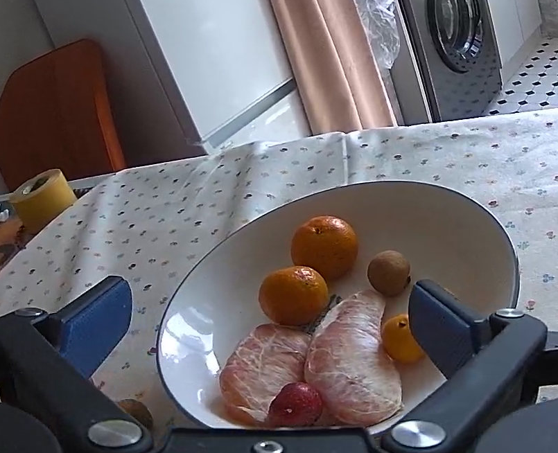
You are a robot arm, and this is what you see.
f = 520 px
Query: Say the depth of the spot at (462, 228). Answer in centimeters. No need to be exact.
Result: About 29 centimeters
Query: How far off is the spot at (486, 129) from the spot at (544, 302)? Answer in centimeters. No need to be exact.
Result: About 22 centimeters
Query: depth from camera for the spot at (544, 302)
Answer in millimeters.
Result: About 256 millimeters
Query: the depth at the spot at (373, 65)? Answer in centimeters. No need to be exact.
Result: About 130 centimeters
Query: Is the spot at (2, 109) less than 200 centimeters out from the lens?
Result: Yes
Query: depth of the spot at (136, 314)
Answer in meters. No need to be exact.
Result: About 0.38 meters
